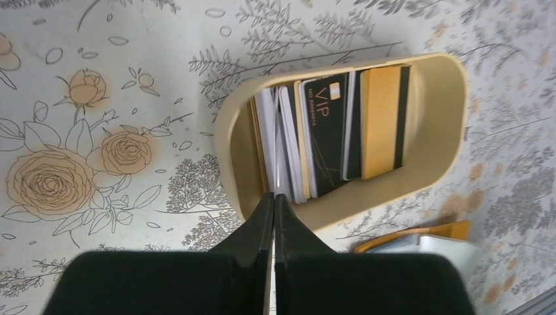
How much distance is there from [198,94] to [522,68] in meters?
0.34

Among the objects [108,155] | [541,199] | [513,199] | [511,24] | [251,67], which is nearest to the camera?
[108,155]

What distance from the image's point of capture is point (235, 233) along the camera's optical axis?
86mm

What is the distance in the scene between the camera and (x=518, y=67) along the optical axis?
299 mm

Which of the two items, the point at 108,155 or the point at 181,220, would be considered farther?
the point at 181,220

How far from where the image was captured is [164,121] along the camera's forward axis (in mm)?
169

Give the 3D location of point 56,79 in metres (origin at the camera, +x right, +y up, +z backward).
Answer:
(-0.114, 0.042, -0.143)

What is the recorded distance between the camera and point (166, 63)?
16.1cm

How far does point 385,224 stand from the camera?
0.917ft

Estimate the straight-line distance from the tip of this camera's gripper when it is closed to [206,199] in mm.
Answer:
66

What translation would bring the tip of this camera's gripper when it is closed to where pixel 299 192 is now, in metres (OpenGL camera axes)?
(0.017, -0.004, -0.054)

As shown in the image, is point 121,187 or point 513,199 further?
point 513,199

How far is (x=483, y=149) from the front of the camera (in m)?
0.31

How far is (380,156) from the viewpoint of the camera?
0.744ft

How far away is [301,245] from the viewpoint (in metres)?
0.08

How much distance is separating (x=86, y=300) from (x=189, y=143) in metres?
0.16

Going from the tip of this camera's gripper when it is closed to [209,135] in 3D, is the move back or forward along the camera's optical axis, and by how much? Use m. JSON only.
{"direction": "forward", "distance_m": 0.034}

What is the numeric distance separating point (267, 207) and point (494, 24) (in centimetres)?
29.7

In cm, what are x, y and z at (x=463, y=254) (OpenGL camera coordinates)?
(20.7, -10.6, -31.5)

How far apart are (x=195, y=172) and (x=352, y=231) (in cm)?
15.6

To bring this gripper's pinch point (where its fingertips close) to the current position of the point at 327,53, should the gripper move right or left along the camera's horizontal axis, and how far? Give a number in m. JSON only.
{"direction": "right", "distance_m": 0.037}

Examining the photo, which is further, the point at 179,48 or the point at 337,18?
the point at 337,18

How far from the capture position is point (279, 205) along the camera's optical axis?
0.388ft

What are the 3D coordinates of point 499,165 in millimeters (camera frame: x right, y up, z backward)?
(267, -6, -337)

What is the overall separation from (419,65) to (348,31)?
0.07m

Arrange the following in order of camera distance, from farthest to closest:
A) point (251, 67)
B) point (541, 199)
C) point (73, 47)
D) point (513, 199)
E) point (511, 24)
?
point (541, 199) > point (513, 199) > point (511, 24) > point (251, 67) > point (73, 47)

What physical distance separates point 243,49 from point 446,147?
177 mm
